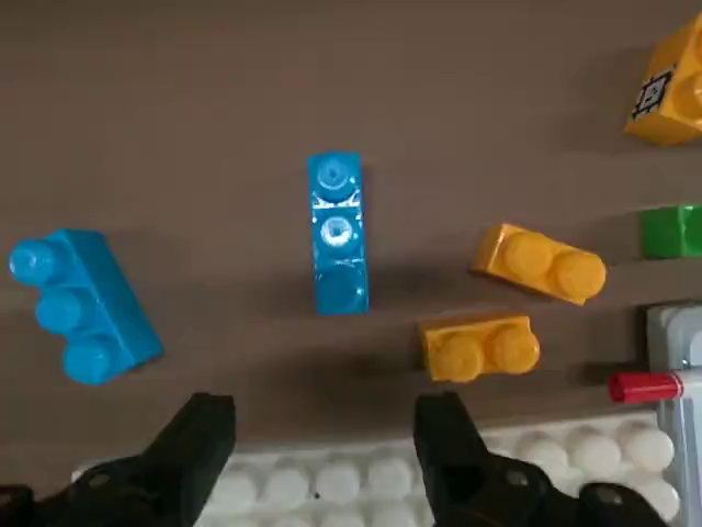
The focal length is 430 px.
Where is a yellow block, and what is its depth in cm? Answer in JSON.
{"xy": [518, 255], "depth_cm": 23.3}
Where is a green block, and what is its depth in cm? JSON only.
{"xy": [671, 230], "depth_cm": 25.7}
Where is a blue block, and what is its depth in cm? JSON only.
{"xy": [89, 304], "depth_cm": 24.7}
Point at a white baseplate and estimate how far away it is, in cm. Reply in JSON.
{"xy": [340, 485], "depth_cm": 25.6}
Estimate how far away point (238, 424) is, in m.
0.29
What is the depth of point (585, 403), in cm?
28.9
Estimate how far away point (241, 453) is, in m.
0.28
